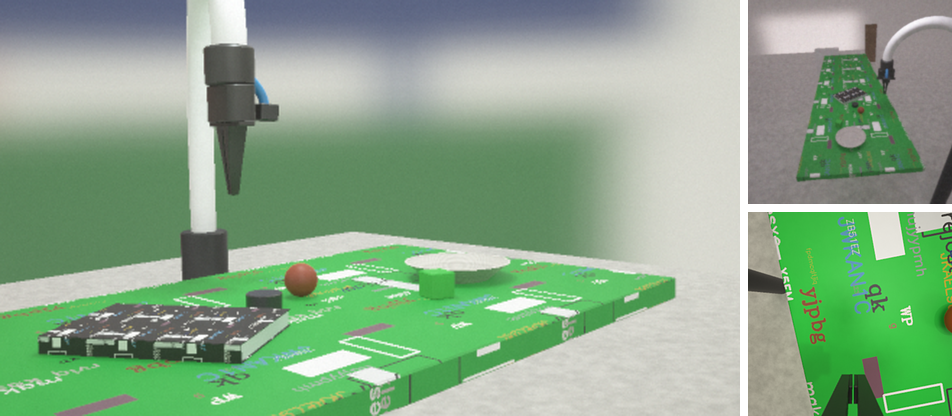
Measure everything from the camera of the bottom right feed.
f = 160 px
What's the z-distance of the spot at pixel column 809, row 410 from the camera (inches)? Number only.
40.7

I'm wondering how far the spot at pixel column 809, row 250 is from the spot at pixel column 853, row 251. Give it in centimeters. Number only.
5.8

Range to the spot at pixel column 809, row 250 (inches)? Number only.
8.6

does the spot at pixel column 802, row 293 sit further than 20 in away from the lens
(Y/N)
N

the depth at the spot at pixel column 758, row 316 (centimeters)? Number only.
99.7

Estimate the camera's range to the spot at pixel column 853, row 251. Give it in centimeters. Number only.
21.6

